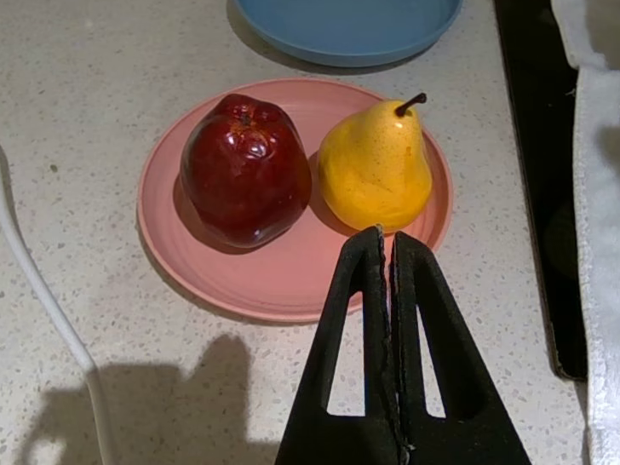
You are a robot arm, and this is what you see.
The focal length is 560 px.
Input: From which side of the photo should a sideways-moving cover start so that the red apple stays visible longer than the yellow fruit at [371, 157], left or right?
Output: Right
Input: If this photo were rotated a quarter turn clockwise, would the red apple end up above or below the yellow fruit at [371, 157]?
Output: Above
